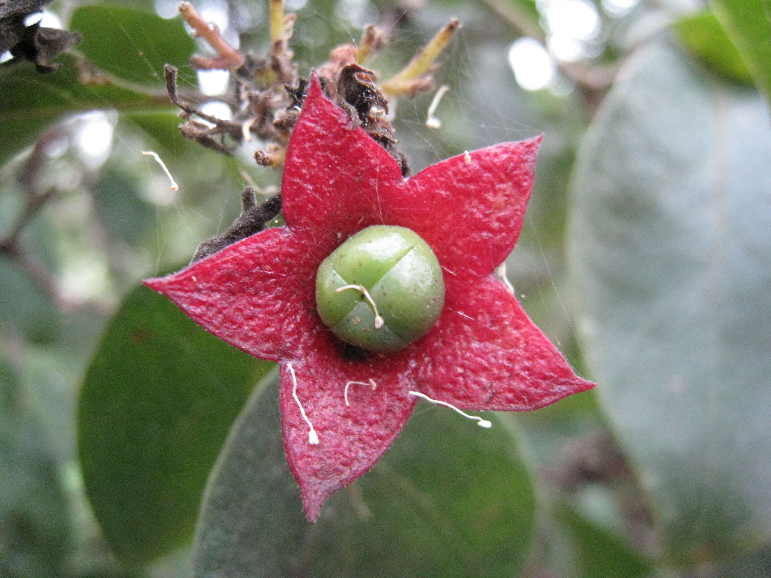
what depth is the white stamen at (x=294, y=393) at
Round it. Spell it out.
six centimetres

Would you say the green leaf at (x=156, y=423) lies more than 4 centimetres from where the camera is? True or false?
true

If I drew a straight line from the green berry fruit at (x=381, y=288) to the thin brown branch at (x=421, y=65), how long would it be? Round it. Spell it out.
two centimetres

